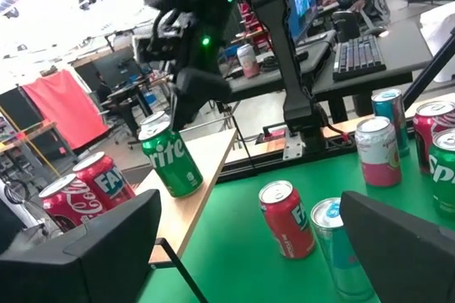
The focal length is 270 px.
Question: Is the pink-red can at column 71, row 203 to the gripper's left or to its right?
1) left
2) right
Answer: 1)

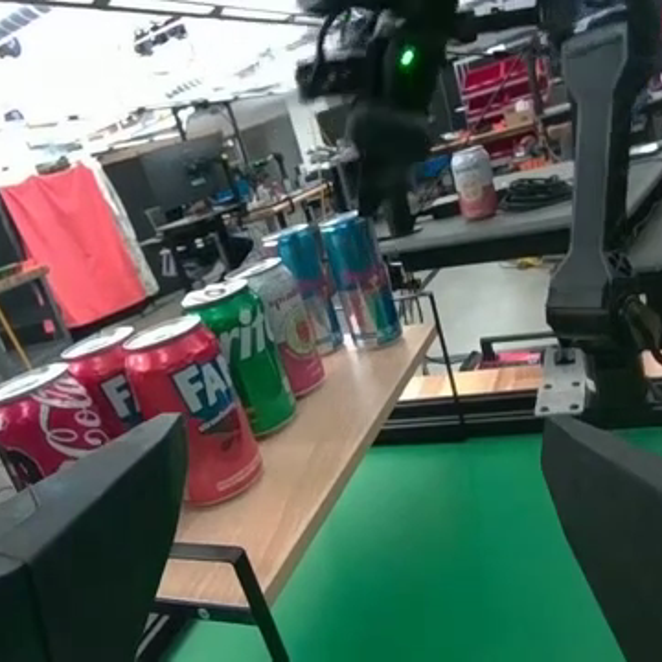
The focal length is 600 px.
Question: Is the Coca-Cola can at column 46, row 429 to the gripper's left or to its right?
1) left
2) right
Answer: 1)

